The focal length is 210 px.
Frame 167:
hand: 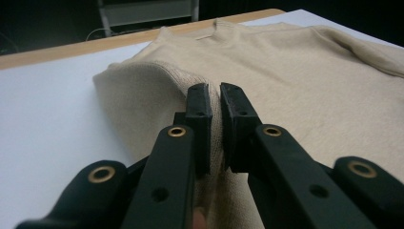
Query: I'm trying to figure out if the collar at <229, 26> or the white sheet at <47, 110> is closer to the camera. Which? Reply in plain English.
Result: Out of the collar at <229, 26> and the white sheet at <47, 110>, closest to the camera is the white sheet.
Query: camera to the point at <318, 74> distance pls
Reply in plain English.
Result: Relative to the camera, the point at <318, 74> sits at a depth of 14.0 inches.
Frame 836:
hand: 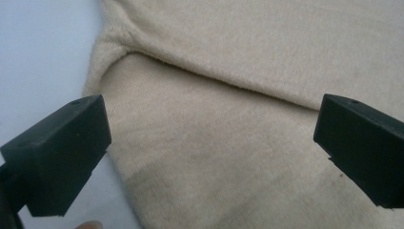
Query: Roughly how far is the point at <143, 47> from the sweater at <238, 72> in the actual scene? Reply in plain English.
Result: The sweater at <238, 72> lies at a distance from the point at <143, 47> of about 2.8 inches.
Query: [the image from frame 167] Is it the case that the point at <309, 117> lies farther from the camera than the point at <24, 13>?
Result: No.
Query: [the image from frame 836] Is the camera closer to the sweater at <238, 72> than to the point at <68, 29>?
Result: Yes.
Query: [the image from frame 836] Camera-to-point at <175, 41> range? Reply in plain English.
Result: Seen from the camera, the point at <175, 41> lies at a depth of 6.3 inches.
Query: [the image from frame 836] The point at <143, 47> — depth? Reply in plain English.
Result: The camera is separated from the point at <143, 47> by 5.8 inches.
